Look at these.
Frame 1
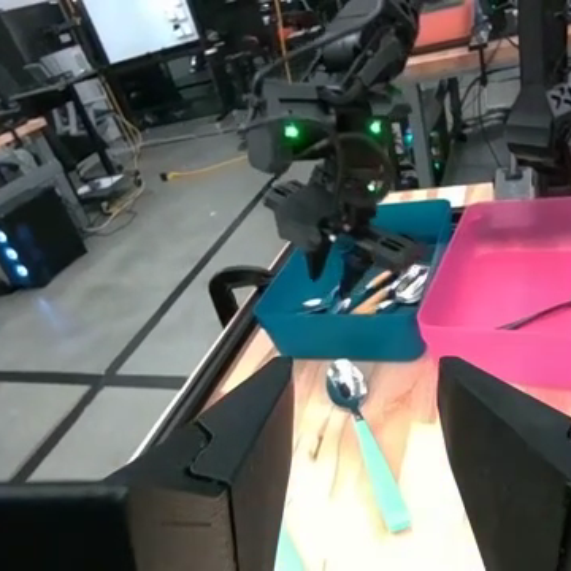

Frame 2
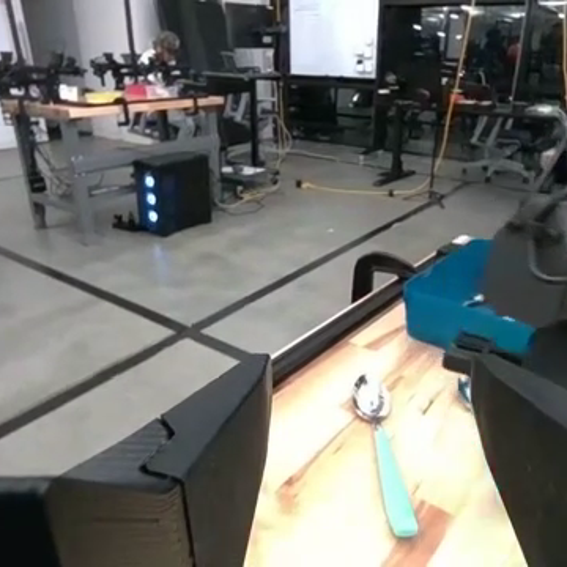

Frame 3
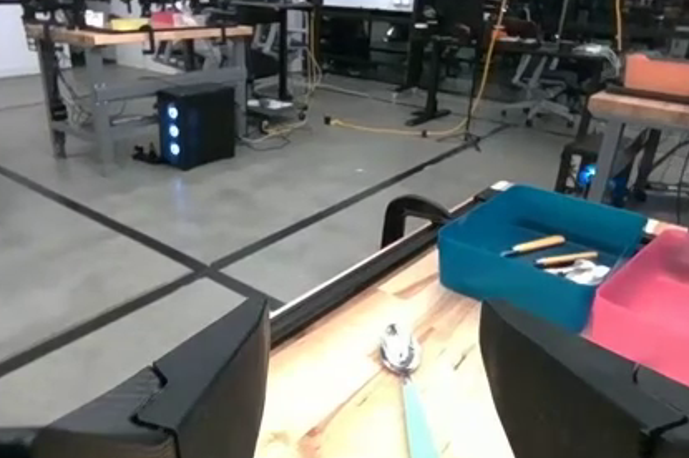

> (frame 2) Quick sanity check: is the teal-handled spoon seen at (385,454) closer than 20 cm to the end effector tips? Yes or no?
no
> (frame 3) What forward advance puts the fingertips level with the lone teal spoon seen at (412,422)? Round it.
25 cm
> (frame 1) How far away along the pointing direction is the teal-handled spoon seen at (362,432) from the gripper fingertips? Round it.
29 cm
